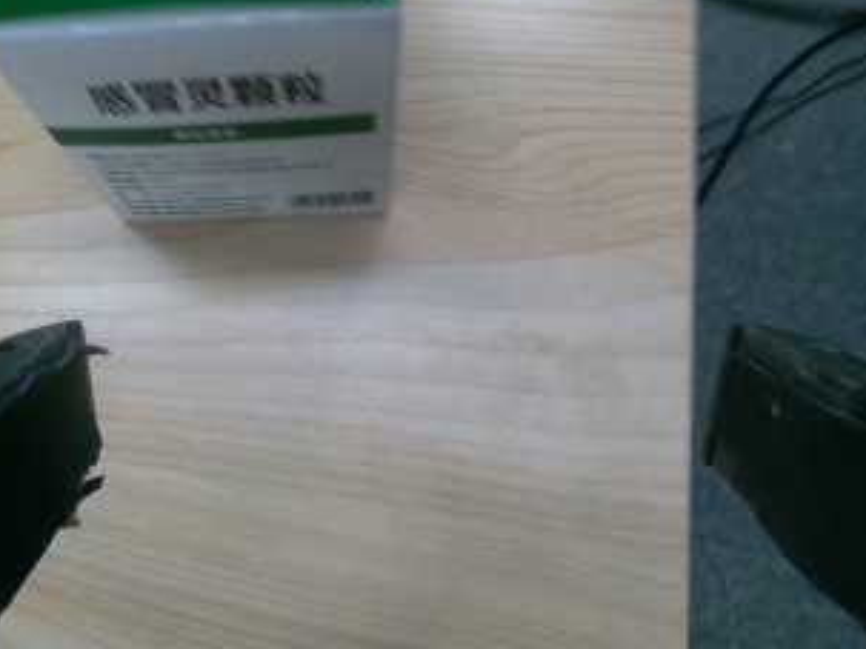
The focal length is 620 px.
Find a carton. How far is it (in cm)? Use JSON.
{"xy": [187, 104], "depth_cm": 12.6}
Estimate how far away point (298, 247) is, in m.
0.172
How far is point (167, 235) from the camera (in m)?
0.174
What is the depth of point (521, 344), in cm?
16.0
